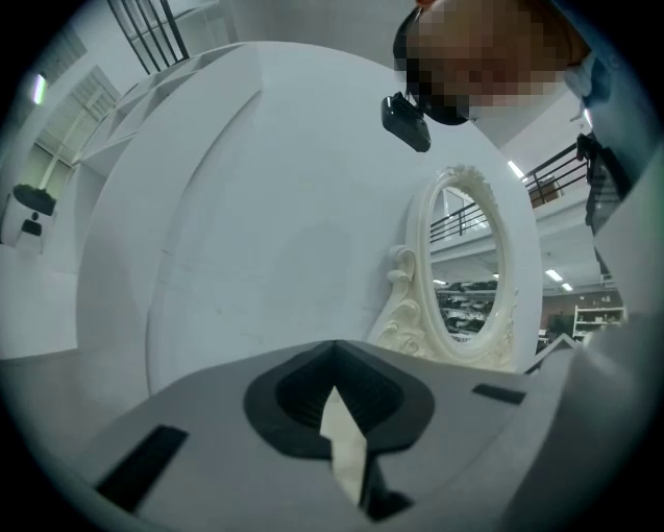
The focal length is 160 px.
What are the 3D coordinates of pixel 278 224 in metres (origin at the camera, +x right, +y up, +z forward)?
(-0.140, 0.108, 0.393)

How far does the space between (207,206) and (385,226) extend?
52.5 cm

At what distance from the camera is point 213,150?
40.4 centimetres

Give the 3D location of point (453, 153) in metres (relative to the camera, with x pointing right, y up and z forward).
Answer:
(0.550, 0.507, 0.506)

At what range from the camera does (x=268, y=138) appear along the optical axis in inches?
16.91

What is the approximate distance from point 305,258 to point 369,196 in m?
0.257

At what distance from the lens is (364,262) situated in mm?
401

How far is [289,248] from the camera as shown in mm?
388

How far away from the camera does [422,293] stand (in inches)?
13.34

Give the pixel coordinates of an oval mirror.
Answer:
(468, 273)

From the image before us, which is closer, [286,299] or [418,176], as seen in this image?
[286,299]

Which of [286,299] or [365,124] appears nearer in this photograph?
[286,299]

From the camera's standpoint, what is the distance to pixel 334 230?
40.5 cm

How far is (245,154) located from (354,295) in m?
0.558

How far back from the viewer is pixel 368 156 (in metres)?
0.451

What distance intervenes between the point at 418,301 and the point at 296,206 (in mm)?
397

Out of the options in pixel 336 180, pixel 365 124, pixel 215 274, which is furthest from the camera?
pixel 365 124

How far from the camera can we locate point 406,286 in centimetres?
34.6
